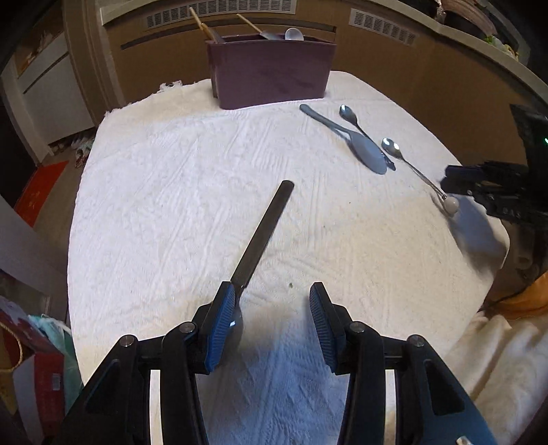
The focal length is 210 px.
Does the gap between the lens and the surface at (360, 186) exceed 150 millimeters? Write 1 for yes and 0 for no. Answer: 1
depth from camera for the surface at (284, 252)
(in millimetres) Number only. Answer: 158
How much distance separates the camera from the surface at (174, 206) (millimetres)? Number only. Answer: 173
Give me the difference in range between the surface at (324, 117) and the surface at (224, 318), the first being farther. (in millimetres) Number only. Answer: 154
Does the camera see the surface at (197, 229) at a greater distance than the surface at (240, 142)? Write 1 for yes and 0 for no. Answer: 0
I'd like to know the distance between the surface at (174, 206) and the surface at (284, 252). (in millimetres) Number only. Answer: 105
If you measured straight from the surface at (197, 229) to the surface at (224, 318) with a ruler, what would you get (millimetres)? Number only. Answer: 88
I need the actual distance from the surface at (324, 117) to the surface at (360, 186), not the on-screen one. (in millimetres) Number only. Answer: 124
